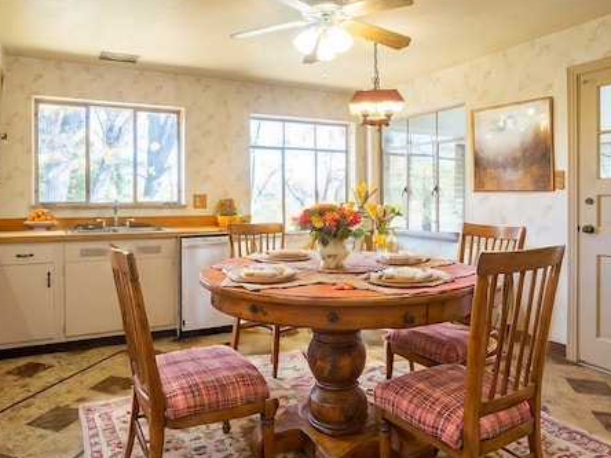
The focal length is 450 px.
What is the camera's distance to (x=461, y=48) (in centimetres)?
373

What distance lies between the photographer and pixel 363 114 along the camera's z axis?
2954 mm

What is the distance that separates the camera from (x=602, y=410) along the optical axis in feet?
8.74

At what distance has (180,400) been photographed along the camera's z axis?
5.32 ft

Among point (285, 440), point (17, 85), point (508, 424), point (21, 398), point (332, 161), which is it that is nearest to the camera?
point (508, 424)

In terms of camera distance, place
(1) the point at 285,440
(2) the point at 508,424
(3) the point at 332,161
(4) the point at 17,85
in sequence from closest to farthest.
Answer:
(2) the point at 508,424, (1) the point at 285,440, (4) the point at 17,85, (3) the point at 332,161

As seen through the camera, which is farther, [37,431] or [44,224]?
[44,224]

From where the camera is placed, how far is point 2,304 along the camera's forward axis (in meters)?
3.10

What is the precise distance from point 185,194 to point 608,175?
3399mm

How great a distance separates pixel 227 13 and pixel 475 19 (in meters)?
1.69

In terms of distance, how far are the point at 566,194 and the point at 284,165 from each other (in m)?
2.67

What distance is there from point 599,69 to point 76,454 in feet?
12.8

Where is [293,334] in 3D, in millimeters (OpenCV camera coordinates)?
(-113, 903, 3892)

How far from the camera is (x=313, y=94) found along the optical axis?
4977 millimetres

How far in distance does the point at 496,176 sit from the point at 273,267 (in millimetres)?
2618

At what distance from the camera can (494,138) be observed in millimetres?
3905

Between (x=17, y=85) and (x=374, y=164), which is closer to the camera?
(x=17, y=85)

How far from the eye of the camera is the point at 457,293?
70.1 inches

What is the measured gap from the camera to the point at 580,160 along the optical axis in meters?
3.34

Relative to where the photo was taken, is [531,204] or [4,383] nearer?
[4,383]

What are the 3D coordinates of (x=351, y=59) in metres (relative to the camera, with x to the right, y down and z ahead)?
(0.40, -1.49, 3.90)

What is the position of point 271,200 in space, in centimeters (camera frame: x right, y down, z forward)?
(-38, -32, 491)

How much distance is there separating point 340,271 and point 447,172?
2762 mm
